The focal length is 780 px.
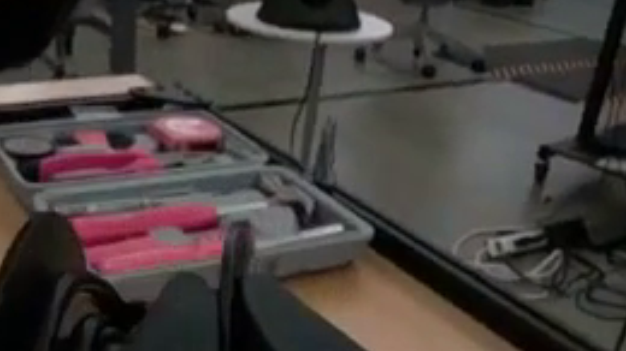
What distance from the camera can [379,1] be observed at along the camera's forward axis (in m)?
4.415

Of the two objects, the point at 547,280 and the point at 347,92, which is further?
the point at 347,92

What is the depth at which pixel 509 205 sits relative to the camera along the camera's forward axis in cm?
271.2

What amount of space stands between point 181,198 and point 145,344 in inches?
18.69

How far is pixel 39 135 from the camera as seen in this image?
605mm

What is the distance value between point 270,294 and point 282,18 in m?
1.807

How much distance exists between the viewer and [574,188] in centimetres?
287.8

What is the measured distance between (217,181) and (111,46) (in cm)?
238.7

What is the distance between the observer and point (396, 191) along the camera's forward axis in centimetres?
269.1

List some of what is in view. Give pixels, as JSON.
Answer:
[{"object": "spool", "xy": [37, 342]}]

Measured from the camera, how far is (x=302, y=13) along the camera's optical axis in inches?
73.24

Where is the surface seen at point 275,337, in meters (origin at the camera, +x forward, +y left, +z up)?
(0.084, 0.004, -0.017)

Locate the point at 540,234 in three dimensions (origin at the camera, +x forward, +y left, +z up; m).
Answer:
(2.475, -0.646, -0.174)

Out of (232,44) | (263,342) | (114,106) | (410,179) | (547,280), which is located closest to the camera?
(263,342)

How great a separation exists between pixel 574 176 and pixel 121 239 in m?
2.714

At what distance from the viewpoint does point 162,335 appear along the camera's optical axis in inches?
3.24

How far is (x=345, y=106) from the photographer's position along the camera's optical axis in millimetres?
3482

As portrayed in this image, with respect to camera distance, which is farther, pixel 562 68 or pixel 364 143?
pixel 562 68
